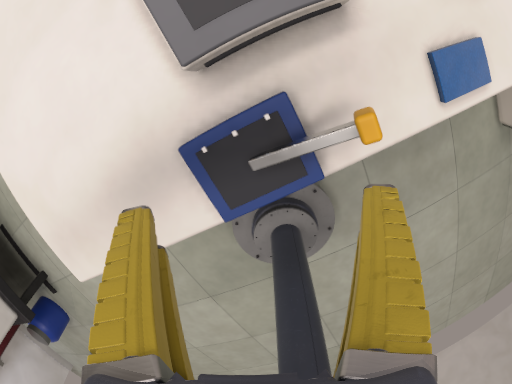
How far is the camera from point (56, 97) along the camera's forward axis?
0.289 meters

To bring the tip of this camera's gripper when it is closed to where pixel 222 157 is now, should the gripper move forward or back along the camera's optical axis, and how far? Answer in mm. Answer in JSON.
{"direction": "forward", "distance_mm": 171}

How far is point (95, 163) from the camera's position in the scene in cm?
34.1

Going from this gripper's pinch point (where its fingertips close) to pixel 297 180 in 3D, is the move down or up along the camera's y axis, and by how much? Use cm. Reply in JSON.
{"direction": "up", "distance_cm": 3.6}

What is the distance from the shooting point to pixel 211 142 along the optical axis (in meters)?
0.310

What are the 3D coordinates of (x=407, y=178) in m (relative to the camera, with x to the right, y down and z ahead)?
(0.833, -0.074, 1.182)

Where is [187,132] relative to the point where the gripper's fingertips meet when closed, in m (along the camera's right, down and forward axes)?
(-0.095, -0.102, 0.176)

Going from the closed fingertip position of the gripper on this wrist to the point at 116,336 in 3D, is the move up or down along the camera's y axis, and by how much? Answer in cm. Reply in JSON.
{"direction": "down", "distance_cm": 2.3}

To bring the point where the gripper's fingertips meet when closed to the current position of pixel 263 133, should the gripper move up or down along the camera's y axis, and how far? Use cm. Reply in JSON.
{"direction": "up", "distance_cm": 9.4}

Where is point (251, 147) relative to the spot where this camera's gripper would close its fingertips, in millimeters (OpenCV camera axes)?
(-7, -77, 165)

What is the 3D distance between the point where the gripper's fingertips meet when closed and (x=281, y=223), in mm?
1011

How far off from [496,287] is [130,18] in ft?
11.756

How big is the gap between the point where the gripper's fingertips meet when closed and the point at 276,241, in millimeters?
940

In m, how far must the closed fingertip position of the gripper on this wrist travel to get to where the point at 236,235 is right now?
1.168

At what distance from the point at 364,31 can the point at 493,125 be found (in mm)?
1568

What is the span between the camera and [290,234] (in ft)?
3.501

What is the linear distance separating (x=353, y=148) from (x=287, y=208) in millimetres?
792

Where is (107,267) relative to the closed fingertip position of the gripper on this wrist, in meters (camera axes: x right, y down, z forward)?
(-0.063, 0.011, -0.059)

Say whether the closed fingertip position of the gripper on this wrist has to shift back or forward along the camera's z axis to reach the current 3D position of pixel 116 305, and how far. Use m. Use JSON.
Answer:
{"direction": "back", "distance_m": 0.077}

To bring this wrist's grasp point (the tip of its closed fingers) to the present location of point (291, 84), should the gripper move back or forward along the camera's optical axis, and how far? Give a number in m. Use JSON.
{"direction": "forward", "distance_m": 0.148}
